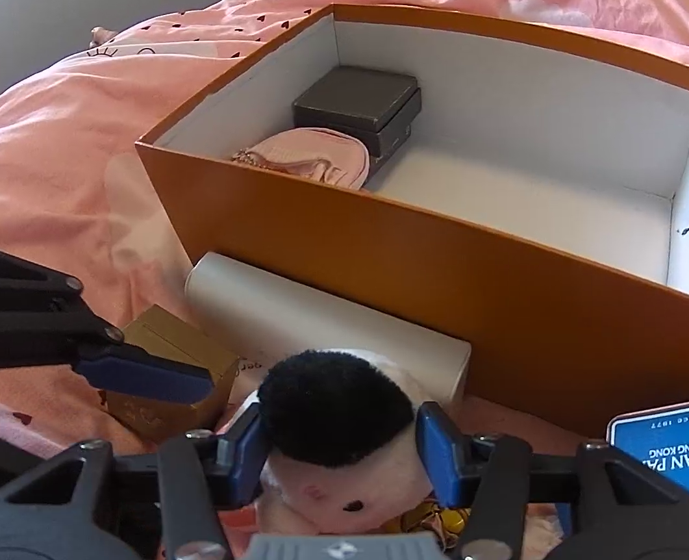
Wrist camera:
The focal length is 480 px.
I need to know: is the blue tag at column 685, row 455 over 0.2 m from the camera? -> nope
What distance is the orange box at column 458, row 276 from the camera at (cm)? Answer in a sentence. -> The orange box at column 458, row 276 sits 18.5 cm from the camera.
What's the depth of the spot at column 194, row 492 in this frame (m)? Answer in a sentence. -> Relative to the camera, the spot at column 194, row 492 sits at a depth of 0.073 m.
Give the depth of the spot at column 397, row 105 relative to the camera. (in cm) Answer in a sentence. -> The distance from the camera to the spot at column 397, row 105 is 33.9 cm.
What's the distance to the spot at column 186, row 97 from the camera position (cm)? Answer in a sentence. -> The spot at column 186, row 97 sits 40.0 cm from the camera.
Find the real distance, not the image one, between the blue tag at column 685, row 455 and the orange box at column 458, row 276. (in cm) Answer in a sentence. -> The blue tag at column 685, row 455 and the orange box at column 458, row 276 sit about 11.1 cm from each other.
